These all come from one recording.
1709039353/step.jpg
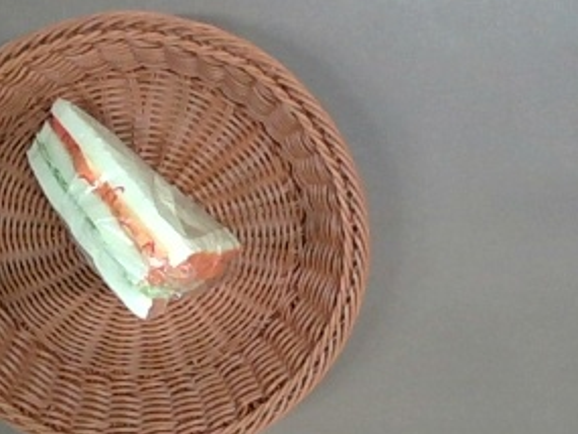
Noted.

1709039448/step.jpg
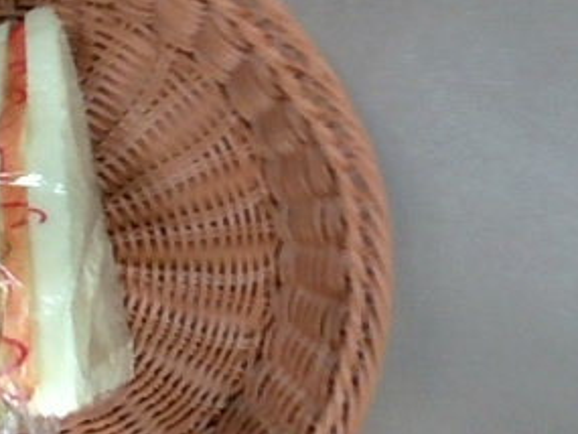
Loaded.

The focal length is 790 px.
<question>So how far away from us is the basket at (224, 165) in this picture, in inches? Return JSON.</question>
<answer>{"value_in": 12.4}</answer>
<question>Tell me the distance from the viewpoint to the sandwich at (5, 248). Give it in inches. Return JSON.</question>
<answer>{"value_in": 8.8}</answer>
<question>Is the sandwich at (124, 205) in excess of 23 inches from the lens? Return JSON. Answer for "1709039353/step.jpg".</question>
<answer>{"value": false}</answer>
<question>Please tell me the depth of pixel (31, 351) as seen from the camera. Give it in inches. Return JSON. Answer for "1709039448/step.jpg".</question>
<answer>{"value_in": 8.4}</answer>
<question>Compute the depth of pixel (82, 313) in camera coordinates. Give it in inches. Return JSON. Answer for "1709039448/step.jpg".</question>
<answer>{"value_in": 9.2}</answer>
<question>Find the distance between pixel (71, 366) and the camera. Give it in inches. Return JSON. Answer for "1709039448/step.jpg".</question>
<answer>{"value_in": 8.6}</answer>
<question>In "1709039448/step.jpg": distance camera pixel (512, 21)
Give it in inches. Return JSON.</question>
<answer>{"value_in": 12.8}</answer>
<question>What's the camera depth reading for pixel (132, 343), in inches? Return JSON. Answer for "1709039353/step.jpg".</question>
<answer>{"value_in": 21.5}</answer>
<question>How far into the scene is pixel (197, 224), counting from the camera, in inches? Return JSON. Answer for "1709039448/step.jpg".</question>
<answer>{"value_in": 12.4}</answer>
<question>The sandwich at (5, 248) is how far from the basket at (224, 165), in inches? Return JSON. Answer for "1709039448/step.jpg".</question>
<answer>{"value_in": 4.3}</answer>
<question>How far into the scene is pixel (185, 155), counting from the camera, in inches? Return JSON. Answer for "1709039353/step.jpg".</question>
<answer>{"value_in": 20.0}</answer>
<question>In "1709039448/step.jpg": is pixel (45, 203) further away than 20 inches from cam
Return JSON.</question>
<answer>{"value": false}</answer>
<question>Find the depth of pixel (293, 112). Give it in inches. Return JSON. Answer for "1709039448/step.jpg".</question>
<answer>{"value_in": 10.9}</answer>
